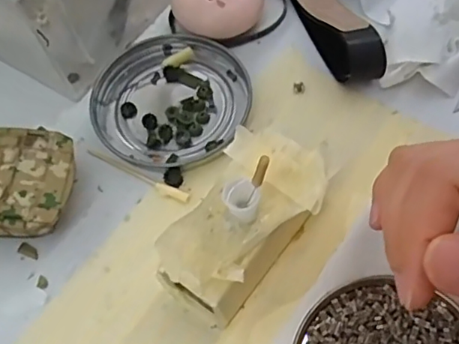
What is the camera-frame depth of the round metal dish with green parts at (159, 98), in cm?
29.0
